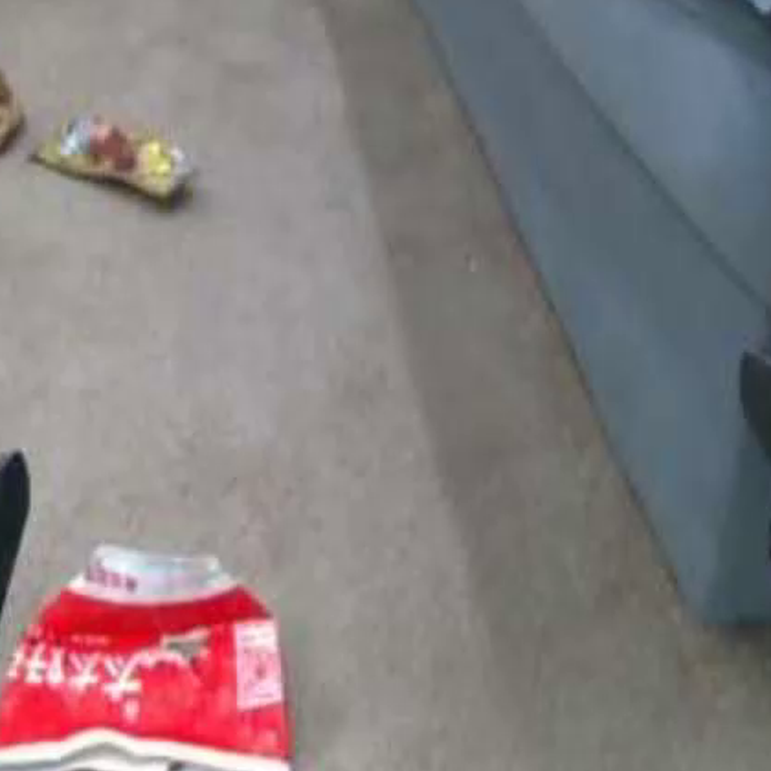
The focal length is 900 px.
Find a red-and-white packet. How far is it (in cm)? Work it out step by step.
Location: (144, 678)
Edges: (12, 662), (282, 674)
Span in the image = sqrt((282 - 12)**2 + (674 - 662)**2) = 270 px
Physical span ~ 15.0 cm
Depth = focal length * physical span / span in the image = 900 * 15.0 / 270 = 50.0 cm
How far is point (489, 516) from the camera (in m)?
0.599
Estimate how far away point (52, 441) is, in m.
0.658
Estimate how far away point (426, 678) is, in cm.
51.5
